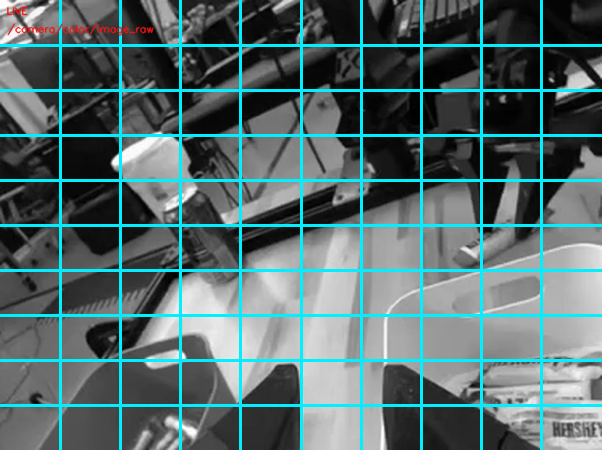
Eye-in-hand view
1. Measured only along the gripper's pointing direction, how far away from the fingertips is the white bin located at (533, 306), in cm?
21.8
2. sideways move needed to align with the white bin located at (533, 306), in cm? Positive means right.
+14.3
